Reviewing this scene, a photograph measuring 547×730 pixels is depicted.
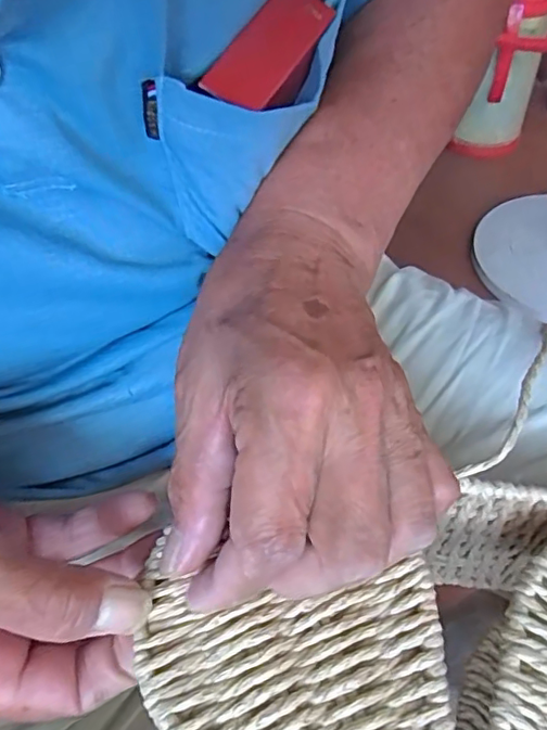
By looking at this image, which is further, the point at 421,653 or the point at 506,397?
the point at 506,397

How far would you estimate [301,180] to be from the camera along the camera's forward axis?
25.3 cm

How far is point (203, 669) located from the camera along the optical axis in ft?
0.691

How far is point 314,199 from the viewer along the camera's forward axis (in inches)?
9.86

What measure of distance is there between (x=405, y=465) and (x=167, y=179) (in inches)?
5.59

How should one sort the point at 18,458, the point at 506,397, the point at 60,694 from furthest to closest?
the point at 506,397 → the point at 18,458 → the point at 60,694

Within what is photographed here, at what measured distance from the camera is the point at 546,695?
0.202 m

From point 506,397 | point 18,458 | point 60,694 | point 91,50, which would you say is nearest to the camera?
point 91,50

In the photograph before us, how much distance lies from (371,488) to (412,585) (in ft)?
0.191

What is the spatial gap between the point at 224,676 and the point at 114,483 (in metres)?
0.109

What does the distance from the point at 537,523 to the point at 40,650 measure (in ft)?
0.691

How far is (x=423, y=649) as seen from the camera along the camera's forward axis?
209mm

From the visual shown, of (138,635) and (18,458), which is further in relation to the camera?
(18,458)

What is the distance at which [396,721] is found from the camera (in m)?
0.198

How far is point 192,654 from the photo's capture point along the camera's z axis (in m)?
0.213

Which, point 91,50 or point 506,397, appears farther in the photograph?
point 506,397

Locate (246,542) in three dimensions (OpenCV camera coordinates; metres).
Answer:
(-0.008, 0.056, 0.189)

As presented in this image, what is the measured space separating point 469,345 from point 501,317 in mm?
35

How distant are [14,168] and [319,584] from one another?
17.0cm

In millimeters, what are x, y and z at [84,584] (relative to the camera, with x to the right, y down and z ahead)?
(-64, 74, 206)

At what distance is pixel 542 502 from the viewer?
247mm

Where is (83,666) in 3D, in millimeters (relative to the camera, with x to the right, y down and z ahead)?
(-71, 112, 225)

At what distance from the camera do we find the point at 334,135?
10.40 inches
